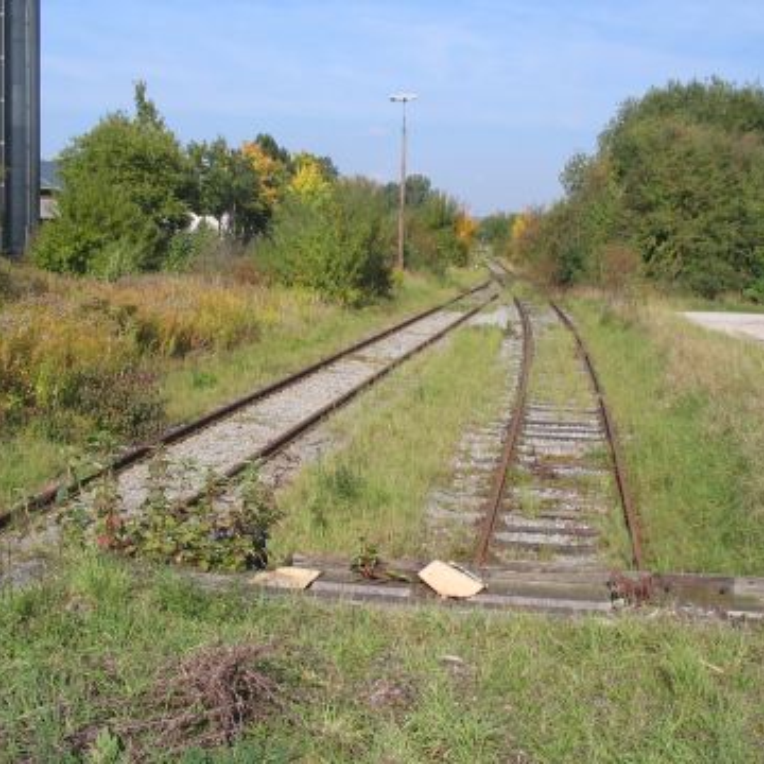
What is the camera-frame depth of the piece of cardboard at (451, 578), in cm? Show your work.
Opposite edges: (424, 566), (477, 595)
True size parallel to the image plane ≈ 34.7 cm
Size in pixels = √((477 - 424)² + (595 - 566)²) = 60 px
Focal length ≈ 1060 px
Distance = focal length × true size / size in pixels = 1060 × 34.7 / 60 = 613.0 cm
